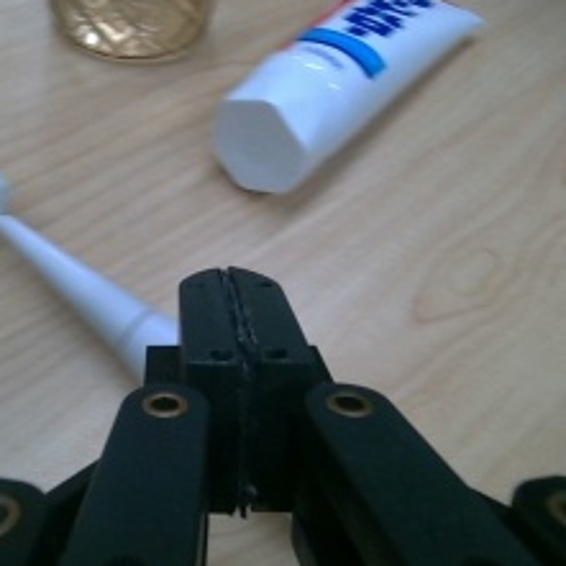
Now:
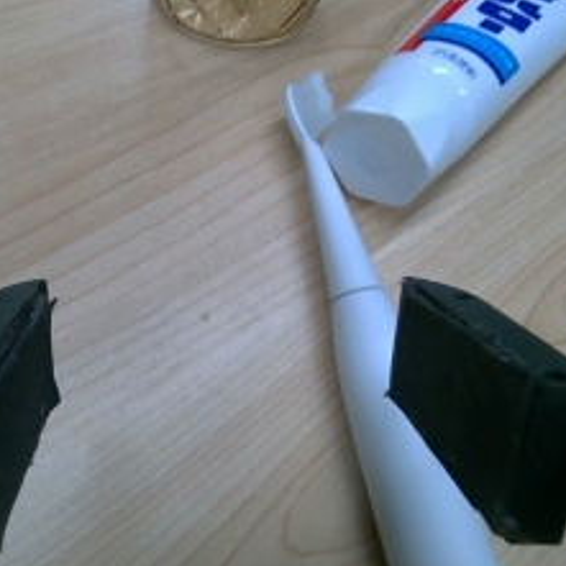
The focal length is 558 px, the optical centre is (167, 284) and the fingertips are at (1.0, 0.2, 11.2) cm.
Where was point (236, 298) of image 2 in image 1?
[130, 287]
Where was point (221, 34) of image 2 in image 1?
[117, 51]
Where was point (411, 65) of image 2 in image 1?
[284, 60]
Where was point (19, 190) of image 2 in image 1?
out of view
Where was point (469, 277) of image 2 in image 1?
[358, 260]
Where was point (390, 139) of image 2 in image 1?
[267, 124]
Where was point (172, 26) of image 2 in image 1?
[71, 47]
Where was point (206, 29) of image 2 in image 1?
[102, 47]
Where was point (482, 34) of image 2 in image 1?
[350, 37]
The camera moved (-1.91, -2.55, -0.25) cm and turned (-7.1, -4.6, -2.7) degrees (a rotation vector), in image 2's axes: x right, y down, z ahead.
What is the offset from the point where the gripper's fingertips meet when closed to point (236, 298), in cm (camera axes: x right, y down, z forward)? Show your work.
Same point in image 1: (130, 287)
Lens distortion: small
With the camera's turn undone = (130, 287) rotated by (7.1, 4.6, 2.7) degrees = (176, 217)
Disparity in y = 217 - 298 = -81 px
Pixels from centre = 217 - 284 = -67 px
Depth = (focal length * move down - pixels from centre * move ahead) / disparity = (558 * (-2.55) - (-67) * (-0.25)) / (-81) = (-1422.9 - 16.75) / (-81) = -1439.65 / (-81) = 17.8 cm
Right of the camera = (x - centre x) * depth / focal length = (236 - 167) * 17.8 / 558 = 2.2 cm
Down from the camera = (y - centre y) * depth / focal length = (298 - 284) * 17.8 / 558 = 0.4 cm
Offset = (right, down, depth) - fingertips = (2.2, 0.4, 17.8) - (1.0, 0.2, 11.2) = (1.2, 0.2, 6.6) cm
If I closed now, would that point be between the fingertips? no
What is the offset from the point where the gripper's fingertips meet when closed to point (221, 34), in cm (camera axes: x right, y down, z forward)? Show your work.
Same point in image 1: (117, 51)
Lens distortion: small
With the camera's turn undone = (117, 51) rotated by (7.1, 4.6, 2.7) degrees = (174, -35)
Disparity in y = -35 - 34 = -69 px
Pixels from centre = -35 - 284 = -319 px
Depth = (focal length * move down - pixels from centre * move ahead) / disparity = (558 * (-2.55) - (-319) * (-0.25)) / (-69) = (-1422.9 - 79.75) / (-69) = -1502.65 / (-69) = 21.8 cm
Right of the camera = (x - centre x) * depth / focal length = (221 - 167) * 21.8 / 558 = 2.1 cm
Down from the camera = (y - centre y) * depth / focal length = (34 - 284) * 21.8 / 558 = -9.8 cm
Offset = (right, down, depth) - fingertips = (2.1, -9.8, 21.8) - (1.0, 0.2, 11.2) = (1.1, -10.0, 10.6) cm
If I closed now, would that point be between the fingertips? no
